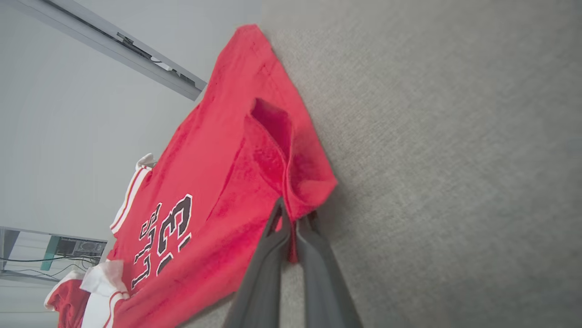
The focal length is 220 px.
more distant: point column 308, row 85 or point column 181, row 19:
point column 181, row 19
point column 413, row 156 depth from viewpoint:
10 cm
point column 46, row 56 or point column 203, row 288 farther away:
point column 46, row 56
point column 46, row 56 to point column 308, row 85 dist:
71 cm
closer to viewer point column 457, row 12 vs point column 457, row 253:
point column 457, row 253
